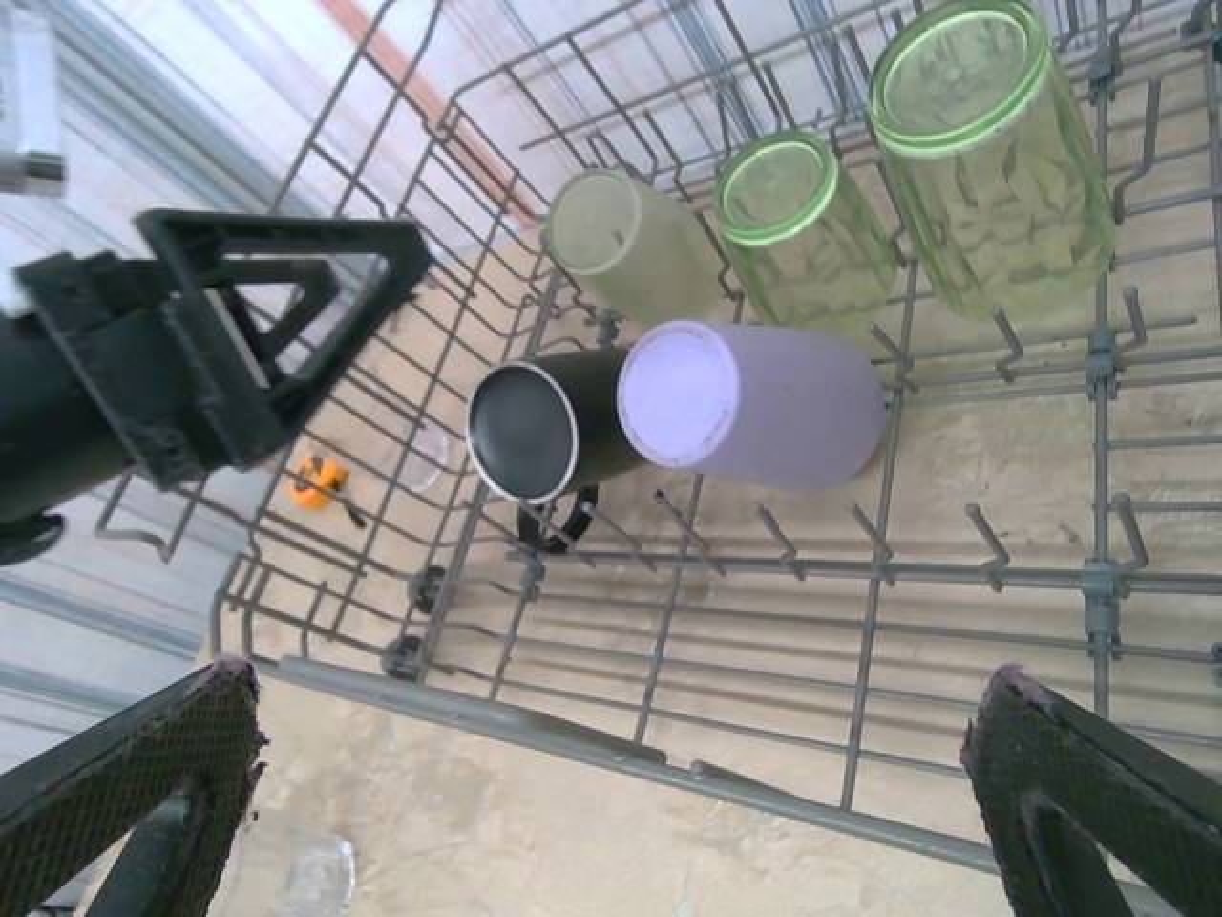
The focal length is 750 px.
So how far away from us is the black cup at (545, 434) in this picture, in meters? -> around 0.405 meters
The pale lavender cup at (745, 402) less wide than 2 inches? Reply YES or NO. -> NO
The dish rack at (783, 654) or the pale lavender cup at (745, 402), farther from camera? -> the dish rack
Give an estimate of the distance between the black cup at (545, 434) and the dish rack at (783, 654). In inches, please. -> around 6.7 inches
